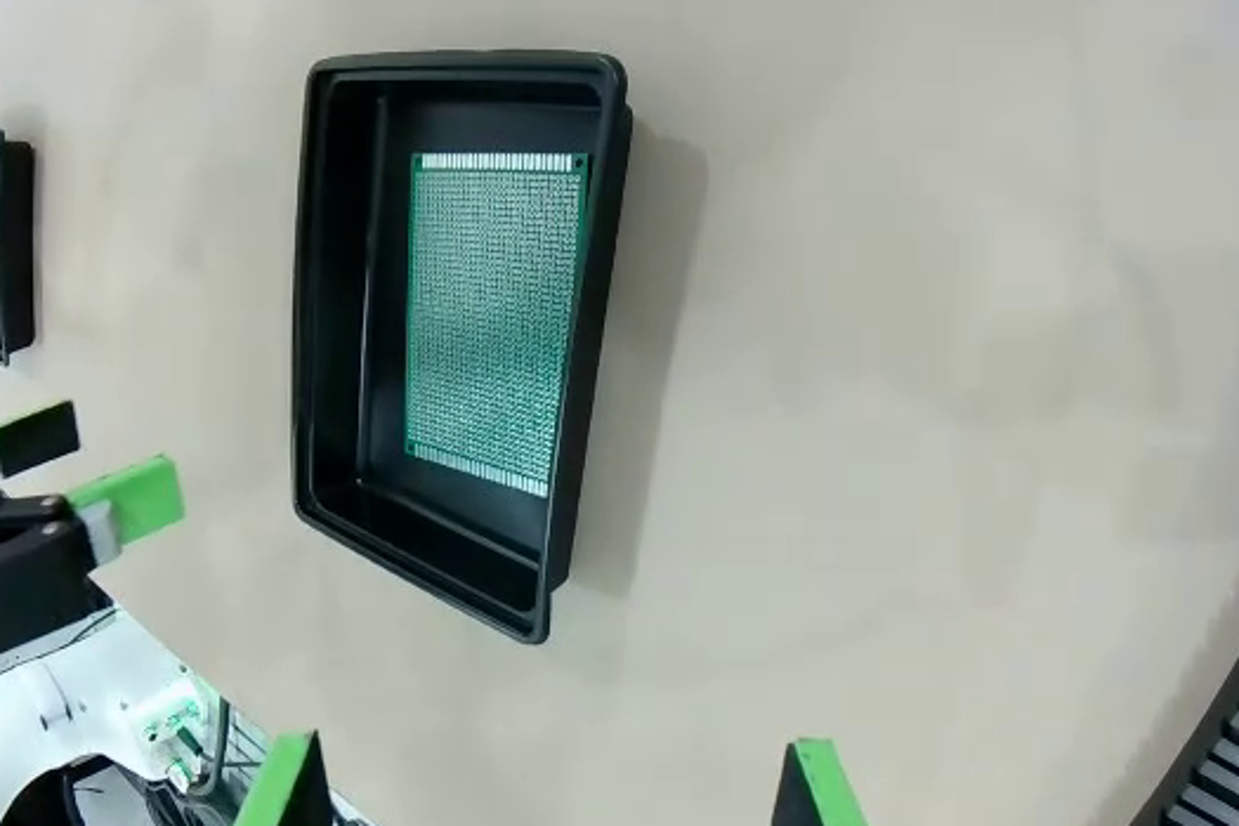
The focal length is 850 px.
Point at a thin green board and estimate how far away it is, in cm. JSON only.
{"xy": [496, 215], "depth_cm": 28.1}
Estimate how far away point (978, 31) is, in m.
0.17
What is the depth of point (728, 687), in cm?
28.0
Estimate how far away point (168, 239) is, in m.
0.42
